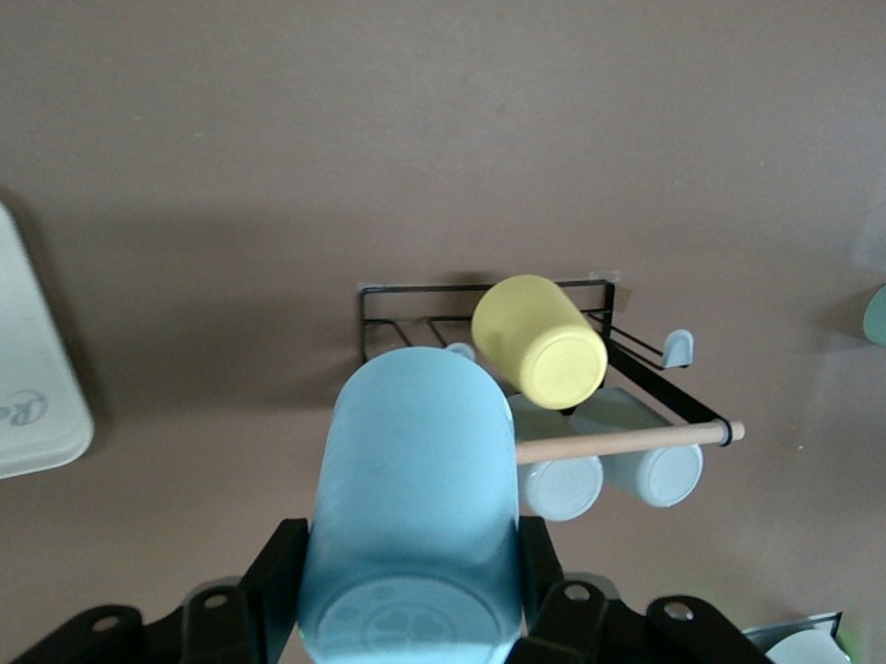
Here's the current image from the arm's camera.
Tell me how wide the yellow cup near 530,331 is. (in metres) 0.064 m
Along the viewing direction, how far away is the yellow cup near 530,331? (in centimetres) 33.0 cm
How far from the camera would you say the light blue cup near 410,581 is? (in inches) 4.5 in
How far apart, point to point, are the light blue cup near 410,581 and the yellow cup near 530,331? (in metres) 0.230 m
